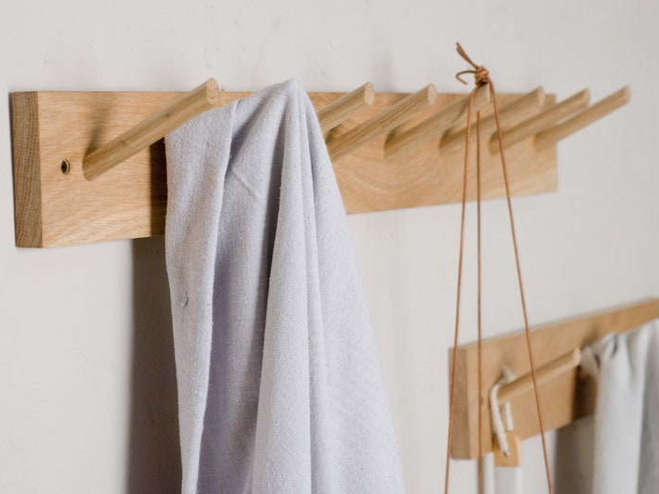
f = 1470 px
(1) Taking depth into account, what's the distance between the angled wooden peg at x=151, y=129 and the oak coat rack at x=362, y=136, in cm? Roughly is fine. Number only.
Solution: 21
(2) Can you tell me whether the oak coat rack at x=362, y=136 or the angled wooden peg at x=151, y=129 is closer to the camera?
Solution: angled wooden peg
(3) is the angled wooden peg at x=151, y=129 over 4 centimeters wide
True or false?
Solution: false
